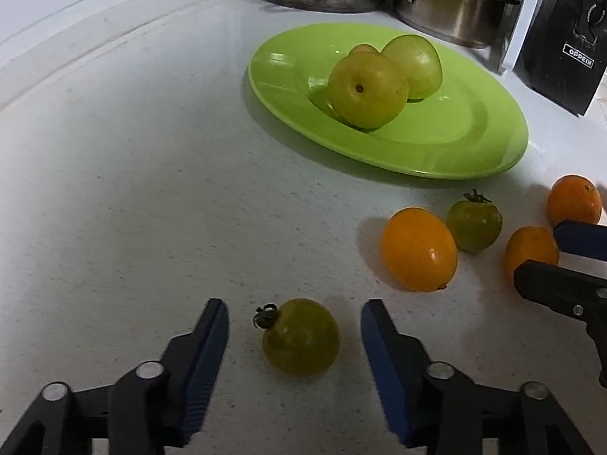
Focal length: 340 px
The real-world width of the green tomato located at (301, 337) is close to 0.028 m.
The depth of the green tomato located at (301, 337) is 0.108 m.
